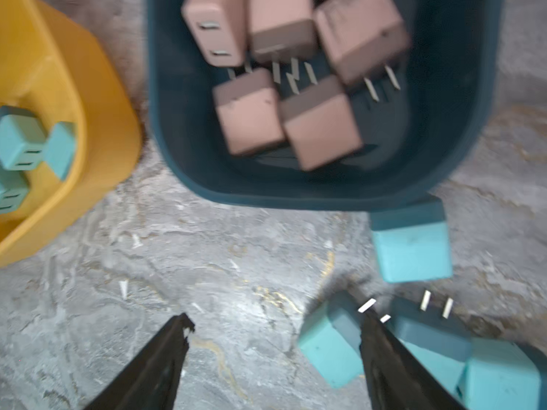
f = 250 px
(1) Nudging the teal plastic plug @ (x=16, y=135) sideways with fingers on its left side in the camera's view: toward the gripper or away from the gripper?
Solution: toward the gripper
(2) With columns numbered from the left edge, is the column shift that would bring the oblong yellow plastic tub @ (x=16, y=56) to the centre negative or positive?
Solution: positive
